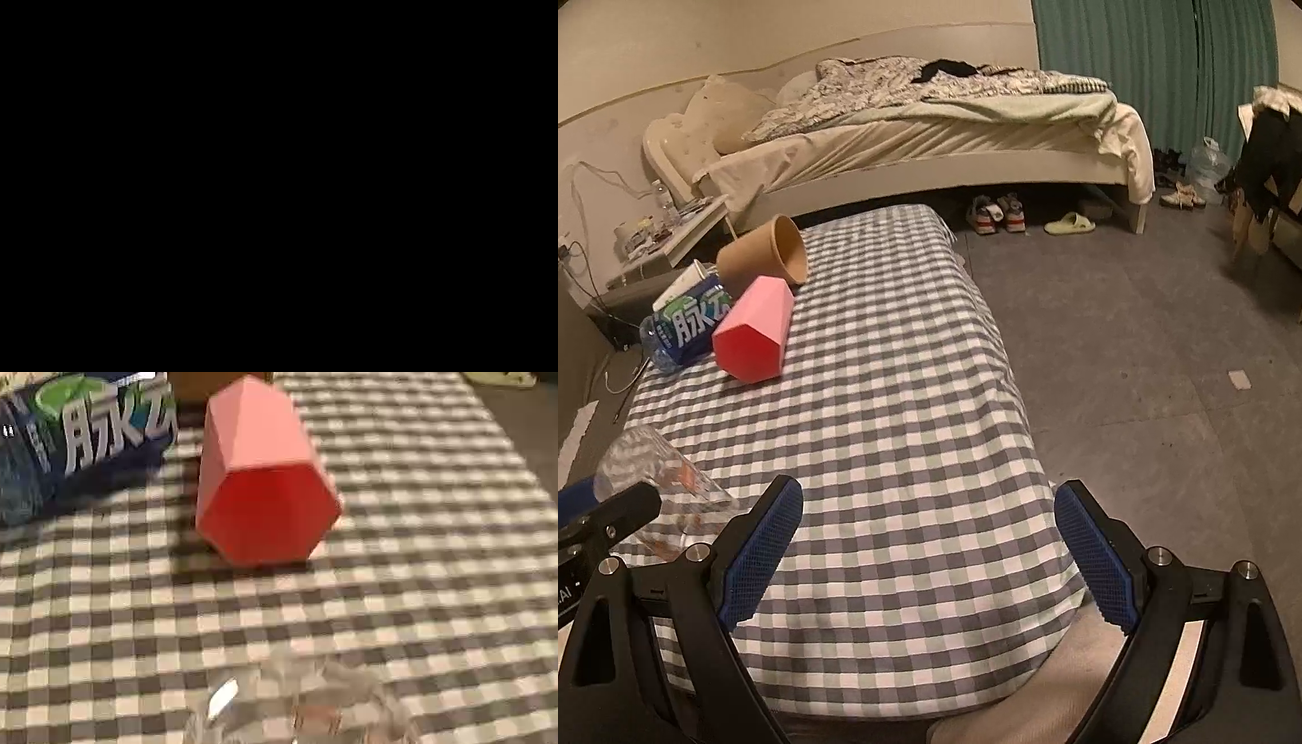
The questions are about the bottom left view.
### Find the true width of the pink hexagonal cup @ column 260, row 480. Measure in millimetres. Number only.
60

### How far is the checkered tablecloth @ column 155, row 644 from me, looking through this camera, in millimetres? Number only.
247

